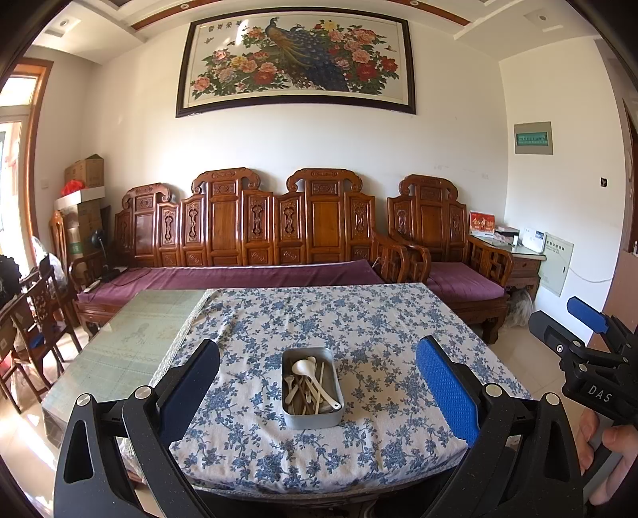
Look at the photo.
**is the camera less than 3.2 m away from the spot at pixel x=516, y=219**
Yes

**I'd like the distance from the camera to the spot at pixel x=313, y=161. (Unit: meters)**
1.60 m

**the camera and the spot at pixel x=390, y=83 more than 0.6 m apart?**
Yes

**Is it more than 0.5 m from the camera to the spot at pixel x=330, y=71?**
Yes

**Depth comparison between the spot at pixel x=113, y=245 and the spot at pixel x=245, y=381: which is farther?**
The spot at pixel x=113, y=245

